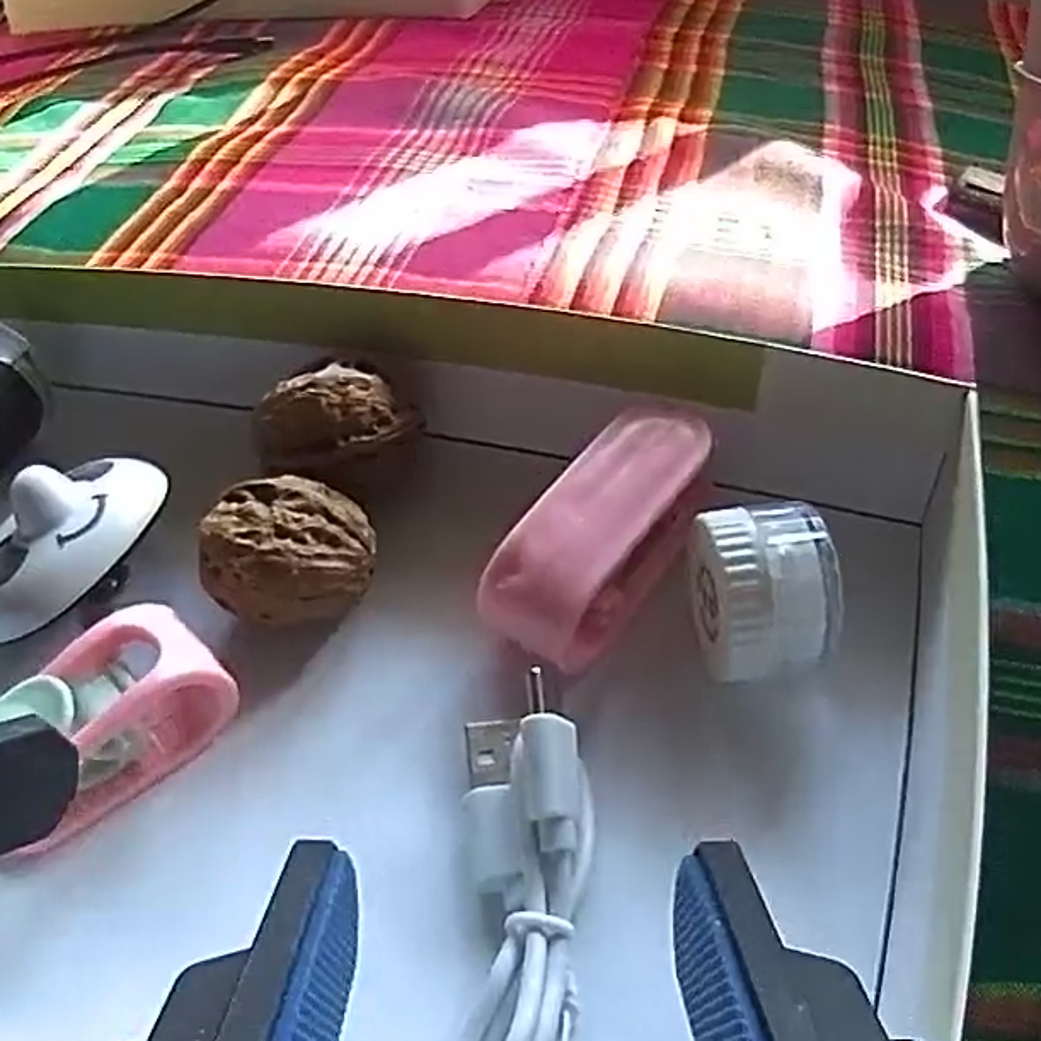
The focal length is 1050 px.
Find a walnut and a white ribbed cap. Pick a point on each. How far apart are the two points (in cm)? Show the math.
Walnut: pixel (290, 552), depth ≈ 16.4 cm
White ribbed cap: pixel (764, 561), depth ≈ 15.1 cm
Offset across the image ≈ 7.2 cm
Depth offset = 16.4 - 15.1 = 1.3 cm
Straight-line distance = sqrt(offset across the image^2 + depth offset^2) = sqrt(7.2^2 + 1.3^2) = 7.3 cm
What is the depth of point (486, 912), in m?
0.148
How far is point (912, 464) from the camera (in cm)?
17.6
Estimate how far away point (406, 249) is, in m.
0.257
